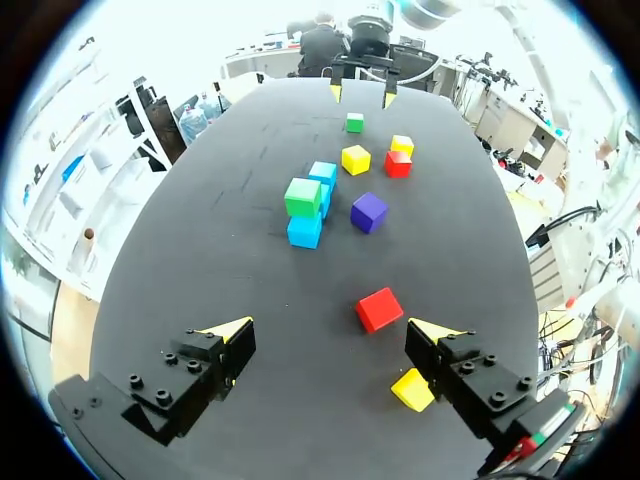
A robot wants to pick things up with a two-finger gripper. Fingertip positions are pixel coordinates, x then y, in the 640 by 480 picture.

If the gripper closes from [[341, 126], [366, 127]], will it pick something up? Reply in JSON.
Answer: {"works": true}

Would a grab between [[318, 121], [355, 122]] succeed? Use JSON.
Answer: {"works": false, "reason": "finger_hits_object"}

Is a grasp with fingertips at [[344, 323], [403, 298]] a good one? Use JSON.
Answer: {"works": true}

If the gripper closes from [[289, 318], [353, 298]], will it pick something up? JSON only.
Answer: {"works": false, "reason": "finger_hits_object"}

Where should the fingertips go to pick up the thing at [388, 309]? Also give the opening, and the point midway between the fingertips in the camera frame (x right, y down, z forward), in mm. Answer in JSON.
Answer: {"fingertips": [[351, 325], [399, 301]], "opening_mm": 54, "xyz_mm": [45, 67, 193]}

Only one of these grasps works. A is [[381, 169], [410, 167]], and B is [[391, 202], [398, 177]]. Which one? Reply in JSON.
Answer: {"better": "A", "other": "finger_hits_object"}

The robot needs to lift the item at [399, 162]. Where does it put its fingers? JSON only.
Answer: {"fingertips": [[373, 163], [413, 165]]}

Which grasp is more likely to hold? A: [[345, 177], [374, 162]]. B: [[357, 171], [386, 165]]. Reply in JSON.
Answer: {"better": "A", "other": "finger_hits_object"}

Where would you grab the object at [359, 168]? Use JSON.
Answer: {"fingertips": [[336, 171], [373, 159]]}

